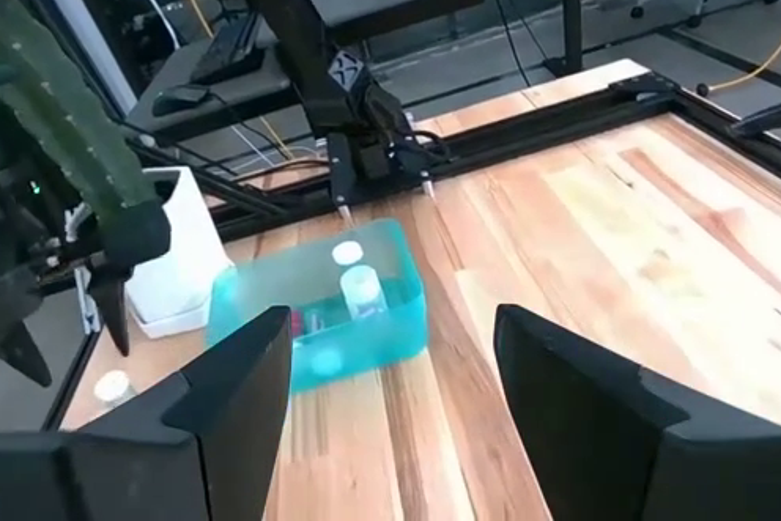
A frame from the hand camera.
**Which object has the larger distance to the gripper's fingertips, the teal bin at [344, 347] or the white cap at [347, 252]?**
the white cap

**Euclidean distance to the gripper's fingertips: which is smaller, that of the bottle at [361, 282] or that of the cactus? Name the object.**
the bottle

